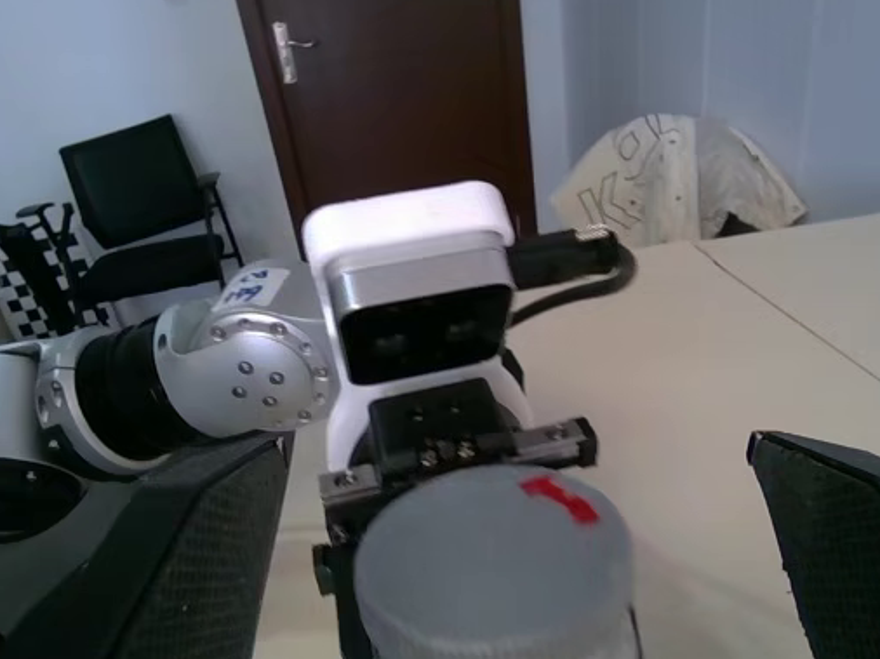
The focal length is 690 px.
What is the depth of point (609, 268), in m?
0.183
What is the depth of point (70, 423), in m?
0.269
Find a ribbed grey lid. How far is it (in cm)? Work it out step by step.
Location: (496, 571)
Endpoints: (355, 576), (630, 576)
Span in pixels = 630 − 355 = 275 px
Real span ≈ 4.2 cm
Depth = focal length × real span / span in pixels = 690 × 4.2 / 275 = 10.5 cm
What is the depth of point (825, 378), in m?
0.467
